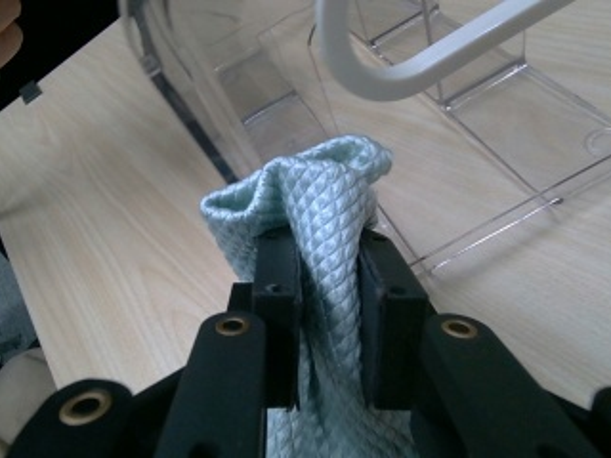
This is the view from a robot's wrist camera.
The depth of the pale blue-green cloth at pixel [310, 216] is 3.6 inches.
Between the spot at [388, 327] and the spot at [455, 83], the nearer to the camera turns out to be the spot at [388, 327].
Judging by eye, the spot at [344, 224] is 3.5 inches from the camera.
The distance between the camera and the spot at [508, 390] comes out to 2.2 inches.
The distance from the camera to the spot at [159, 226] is 9.6 inches.
